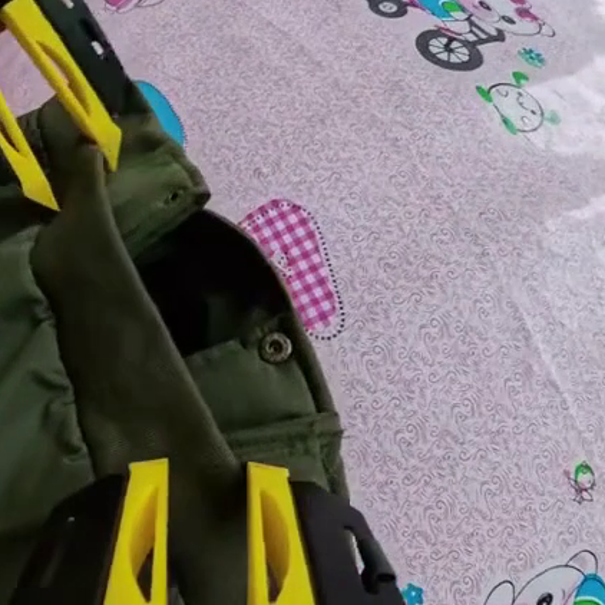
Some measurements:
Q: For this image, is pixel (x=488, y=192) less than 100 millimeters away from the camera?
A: No.
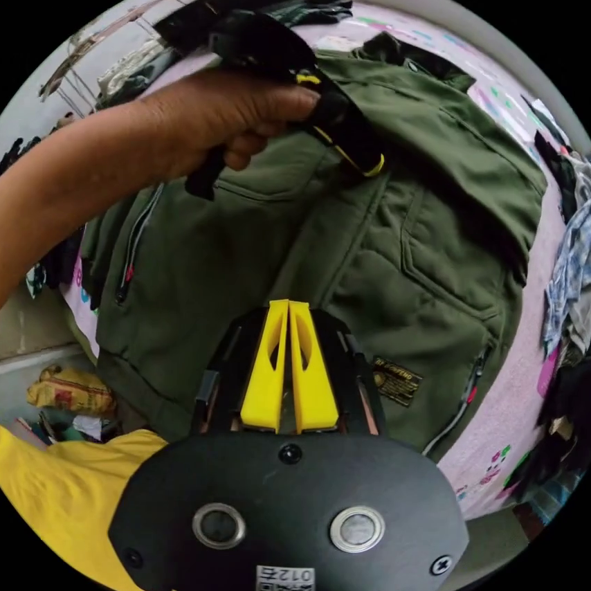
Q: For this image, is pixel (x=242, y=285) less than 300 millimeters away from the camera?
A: Yes.
